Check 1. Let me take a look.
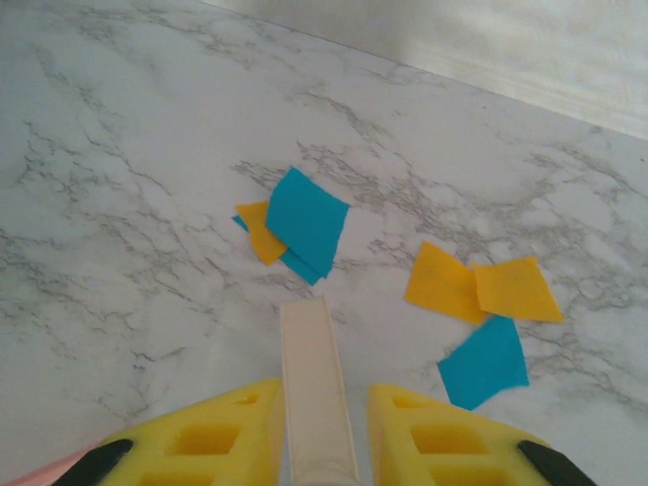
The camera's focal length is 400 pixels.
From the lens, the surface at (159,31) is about 35.0 centimeters away.
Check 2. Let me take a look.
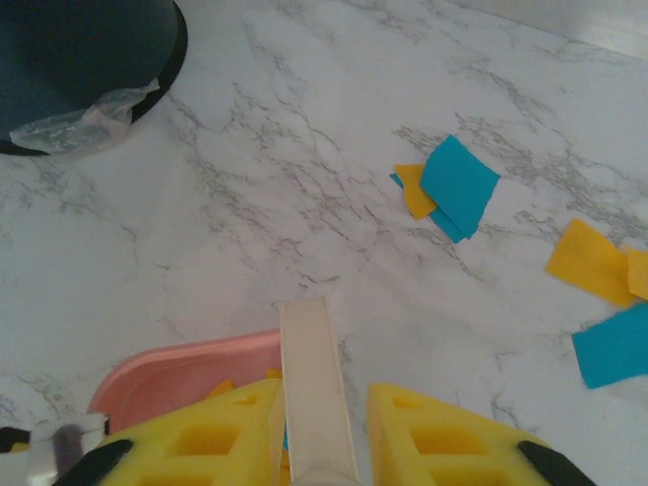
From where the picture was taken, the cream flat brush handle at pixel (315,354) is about 9.3 centimeters away.
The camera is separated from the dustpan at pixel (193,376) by 25.4 centimeters.
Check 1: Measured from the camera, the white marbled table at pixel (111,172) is 28.3 centimeters away.
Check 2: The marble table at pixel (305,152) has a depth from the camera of 32.9 centimeters.
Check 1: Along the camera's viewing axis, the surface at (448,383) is 25.2 centimeters out.
